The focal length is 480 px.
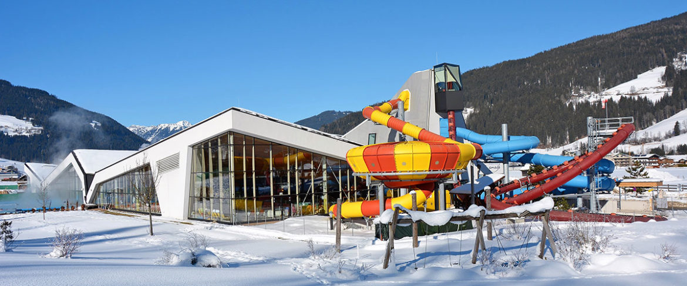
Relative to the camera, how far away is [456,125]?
35781 millimetres

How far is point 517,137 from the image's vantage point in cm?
3167

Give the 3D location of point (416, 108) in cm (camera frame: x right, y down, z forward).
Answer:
(520, -244, 3412)

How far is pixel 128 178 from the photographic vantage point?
36094 mm

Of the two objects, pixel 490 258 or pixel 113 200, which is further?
pixel 113 200

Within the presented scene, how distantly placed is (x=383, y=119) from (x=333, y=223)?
8.72 metres

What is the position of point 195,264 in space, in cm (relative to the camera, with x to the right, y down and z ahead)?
(-336, 277, 1084)

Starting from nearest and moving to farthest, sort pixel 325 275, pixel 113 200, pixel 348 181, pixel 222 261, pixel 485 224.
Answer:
pixel 325 275, pixel 222 261, pixel 485 224, pixel 348 181, pixel 113 200

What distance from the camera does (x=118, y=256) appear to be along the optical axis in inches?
548

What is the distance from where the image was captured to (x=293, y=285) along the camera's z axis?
8945 mm

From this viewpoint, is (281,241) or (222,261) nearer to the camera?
(222,261)

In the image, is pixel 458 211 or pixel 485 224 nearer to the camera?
pixel 458 211

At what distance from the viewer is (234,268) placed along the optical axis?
35.2ft

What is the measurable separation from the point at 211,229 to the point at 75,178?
1207 inches

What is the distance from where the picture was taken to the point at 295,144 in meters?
29.1

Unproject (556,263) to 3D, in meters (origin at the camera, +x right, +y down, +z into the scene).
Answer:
(4.69, 2.65, 10.49)

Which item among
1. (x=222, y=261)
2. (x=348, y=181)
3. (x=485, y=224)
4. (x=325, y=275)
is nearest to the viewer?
(x=325, y=275)

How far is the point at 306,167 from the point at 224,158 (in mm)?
5106

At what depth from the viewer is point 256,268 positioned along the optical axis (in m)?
10.9

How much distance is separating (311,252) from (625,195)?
34.3 meters

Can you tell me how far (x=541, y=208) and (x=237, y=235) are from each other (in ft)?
50.2

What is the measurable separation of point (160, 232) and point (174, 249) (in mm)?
6897

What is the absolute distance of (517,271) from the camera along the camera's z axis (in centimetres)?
995
